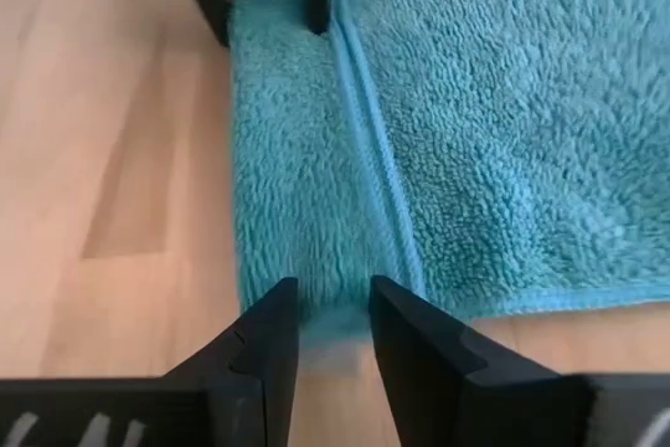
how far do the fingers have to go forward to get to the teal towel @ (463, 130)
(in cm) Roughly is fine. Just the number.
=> 4
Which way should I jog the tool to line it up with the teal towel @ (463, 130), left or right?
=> right
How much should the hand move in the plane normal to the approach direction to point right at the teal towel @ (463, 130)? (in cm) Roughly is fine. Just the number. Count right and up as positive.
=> [4, 4]
